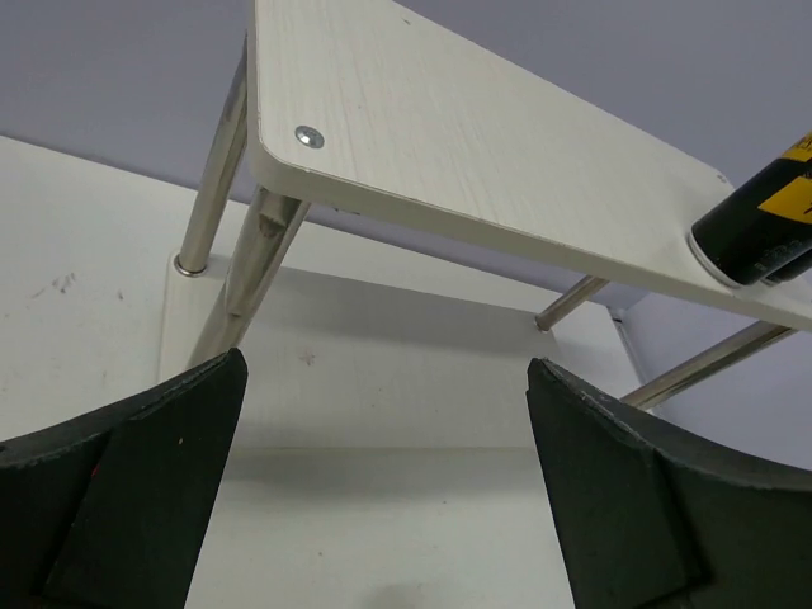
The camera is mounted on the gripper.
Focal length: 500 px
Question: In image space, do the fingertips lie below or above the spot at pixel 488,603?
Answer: above

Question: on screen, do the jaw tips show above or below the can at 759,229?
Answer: below

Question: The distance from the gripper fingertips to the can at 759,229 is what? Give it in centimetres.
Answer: 28.7 centimetres

